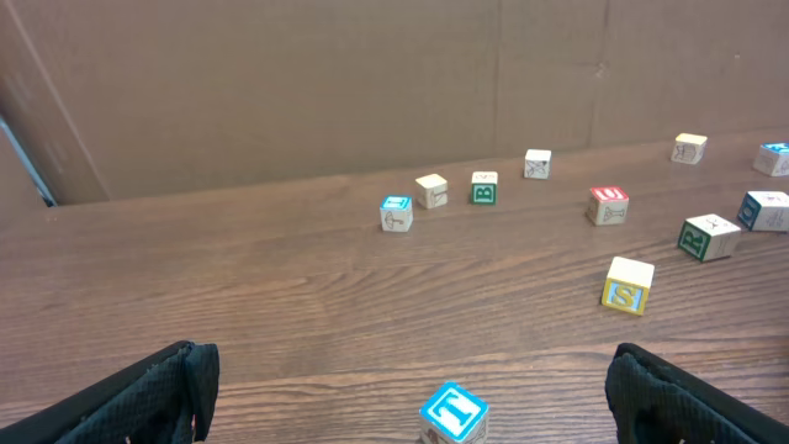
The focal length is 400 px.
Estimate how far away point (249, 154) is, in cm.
64.3
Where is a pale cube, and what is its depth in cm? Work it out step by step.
Location: (607, 209)
Edges: (607, 186), (607, 223)
Size in the image = 223 - 186 = 37 px
Physical size: about 4.0 cm
Depth = focal length * physical size / size in the image = 400 * 4.0 / 37 = 43.2 cm
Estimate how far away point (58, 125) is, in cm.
63.4
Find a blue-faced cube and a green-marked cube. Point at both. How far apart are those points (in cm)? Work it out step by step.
Blue-faced cube: at (453, 413), depth: about 22.8 cm
Green-marked cube: at (483, 178), depth: about 49.4 cm
Offset in the image plane: about 18.1 cm
Depth offset = 49.4 - 22.8 = 26.6 cm
Straight-line distance = sqrt(offset in the image plane^2 + depth offset^2) = sqrt(18.1^2 + 26.6^2) = 32.2 cm
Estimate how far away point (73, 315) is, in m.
0.393
